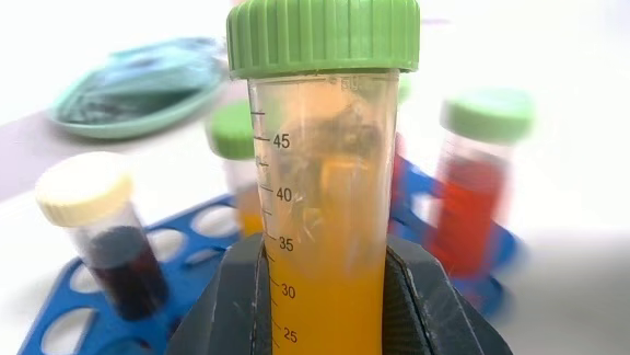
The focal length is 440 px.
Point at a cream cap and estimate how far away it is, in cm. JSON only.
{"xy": [86, 186], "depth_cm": 16.4}
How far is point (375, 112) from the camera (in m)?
0.072
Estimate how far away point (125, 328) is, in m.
0.199
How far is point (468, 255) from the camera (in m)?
0.194
